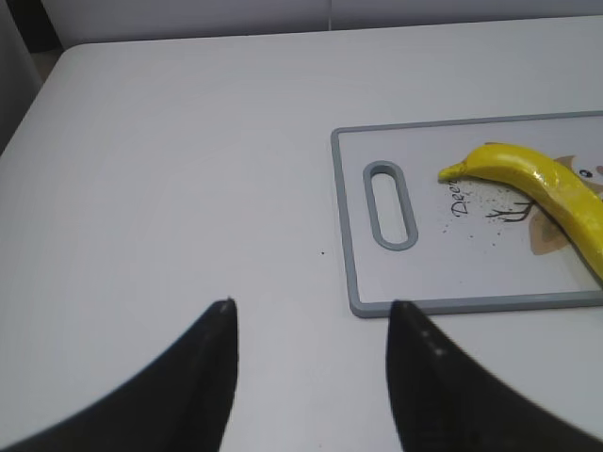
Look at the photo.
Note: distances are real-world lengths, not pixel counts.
spatial distance the point at (158, 185) to the point at (408, 110): 28.7 cm
3D distance between the board at (350, 245) and the point at (555, 195): 17.9 cm
depth at the point at (158, 185): 47.8 cm
the board at (350, 245) depth: 41.1 cm
the point at (555, 195) vs the point at (471, 122) farther: the point at (471, 122)
